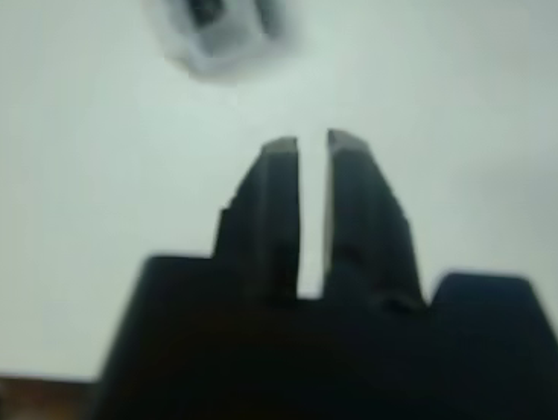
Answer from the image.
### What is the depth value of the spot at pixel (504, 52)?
Approx. 175 mm.

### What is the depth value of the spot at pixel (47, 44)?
Approx. 258 mm.

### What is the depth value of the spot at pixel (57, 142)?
Approx. 275 mm.

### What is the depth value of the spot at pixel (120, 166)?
Approx. 262 mm.

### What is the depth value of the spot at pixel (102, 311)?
Approx. 294 mm.

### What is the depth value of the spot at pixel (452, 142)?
Approx. 191 mm.

